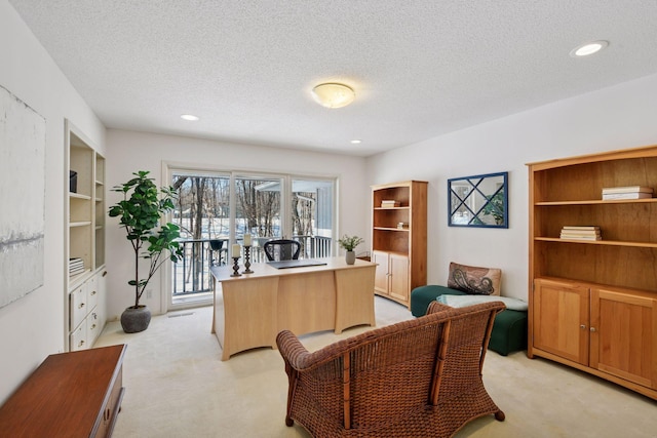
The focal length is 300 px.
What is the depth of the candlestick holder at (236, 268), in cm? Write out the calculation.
Opposite edges: (237, 256), (235, 276)
True size ≈ 20.0 cm
Size in pixels = sqrt((237 - 235)^2 + (276 - 256)^2) = 20 px
Distance from the camera = focal length * true size / size in pixels = 300 * 20.0 / 20 = 300.0 cm
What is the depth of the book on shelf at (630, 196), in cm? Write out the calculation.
Opposite edges: (601, 196), (652, 194)
True size ≈ 39.6 cm
Size in pixels = sqrt((652 - 601)^2 + (196 - 194)^2) = 51 px
Distance from the camera = focal length * true size / size in pixels = 300 * 39.6 / 51 = 232.9 cm
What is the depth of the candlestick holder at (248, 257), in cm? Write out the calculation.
Opposite edges: (248, 245), (247, 273)
True size ≈ 29.8 cm
Size in pixels = sqrt((248 - 247)^2 + (273 - 245)^2) = 28 px
Distance from the camera = focal length * true size / size in pixels = 300 * 29.8 / 28 = 319.3 cm
